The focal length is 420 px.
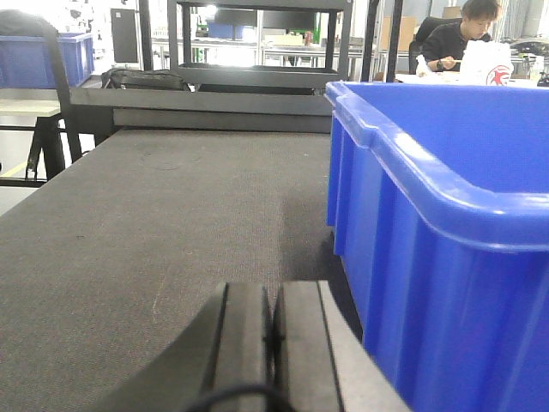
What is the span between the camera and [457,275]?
0.574 feet

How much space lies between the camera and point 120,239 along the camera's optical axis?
0.48 m

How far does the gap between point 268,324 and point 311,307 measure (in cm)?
1.1

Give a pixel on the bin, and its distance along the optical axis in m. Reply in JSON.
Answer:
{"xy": [446, 258], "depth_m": 0.184}

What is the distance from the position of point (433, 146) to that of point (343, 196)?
0.16 meters

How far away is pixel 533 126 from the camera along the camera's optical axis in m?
0.46

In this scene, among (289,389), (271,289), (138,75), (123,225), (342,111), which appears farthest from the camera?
(138,75)

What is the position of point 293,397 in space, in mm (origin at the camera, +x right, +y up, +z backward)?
(5, -33, -67)

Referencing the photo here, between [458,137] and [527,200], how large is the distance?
338 millimetres

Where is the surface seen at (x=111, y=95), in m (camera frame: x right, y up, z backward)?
(-0.325, 0.196, -0.909)

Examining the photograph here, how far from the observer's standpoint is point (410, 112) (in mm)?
466

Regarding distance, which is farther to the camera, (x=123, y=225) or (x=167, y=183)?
(x=167, y=183)

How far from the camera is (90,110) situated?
931 mm

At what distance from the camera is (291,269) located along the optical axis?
0.43m

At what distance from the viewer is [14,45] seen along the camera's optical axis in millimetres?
1274

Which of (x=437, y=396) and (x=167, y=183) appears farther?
(x=167, y=183)

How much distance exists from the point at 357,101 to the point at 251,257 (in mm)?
203

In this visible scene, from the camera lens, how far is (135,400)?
64 millimetres
